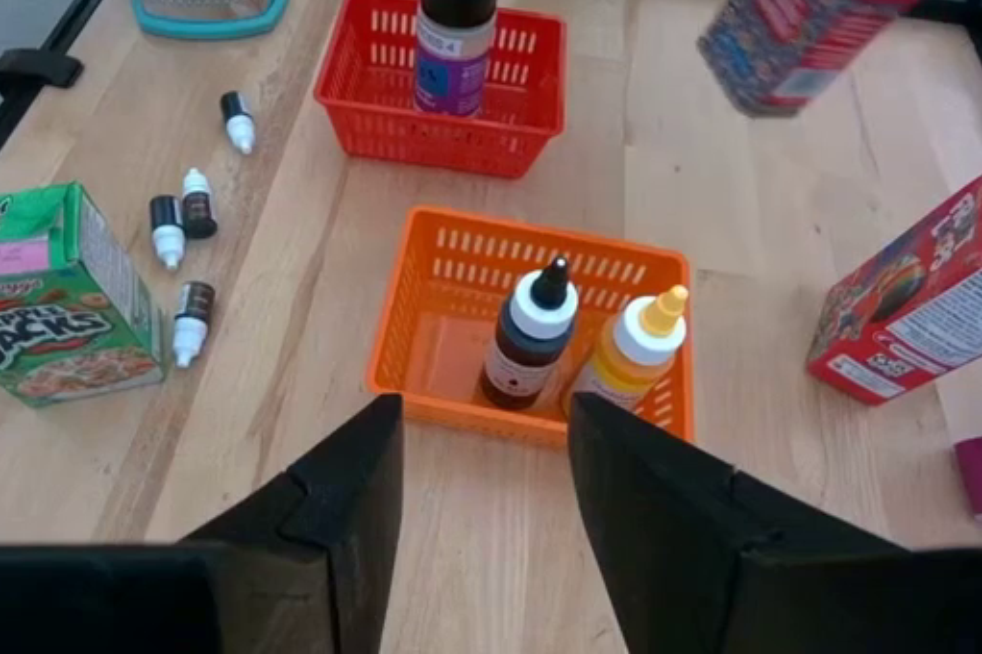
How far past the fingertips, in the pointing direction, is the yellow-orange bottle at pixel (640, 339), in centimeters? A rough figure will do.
about 14 centimeters
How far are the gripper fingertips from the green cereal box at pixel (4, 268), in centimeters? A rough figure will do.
about 21 centimeters
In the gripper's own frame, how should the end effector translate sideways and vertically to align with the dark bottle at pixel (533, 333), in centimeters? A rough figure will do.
right by 4 centimeters, down by 5 centimeters
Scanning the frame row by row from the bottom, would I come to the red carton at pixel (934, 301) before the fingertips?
no
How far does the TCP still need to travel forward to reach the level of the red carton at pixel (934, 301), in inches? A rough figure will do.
about 7 inches
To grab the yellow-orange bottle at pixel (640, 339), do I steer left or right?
right
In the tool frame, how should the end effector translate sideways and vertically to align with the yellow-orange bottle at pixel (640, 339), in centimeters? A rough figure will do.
right by 8 centimeters, down by 5 centimeters
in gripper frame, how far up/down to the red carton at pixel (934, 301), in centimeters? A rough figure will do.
down by 4 centimeters
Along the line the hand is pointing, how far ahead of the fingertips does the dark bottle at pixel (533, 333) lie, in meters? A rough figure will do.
about 0.15 meters
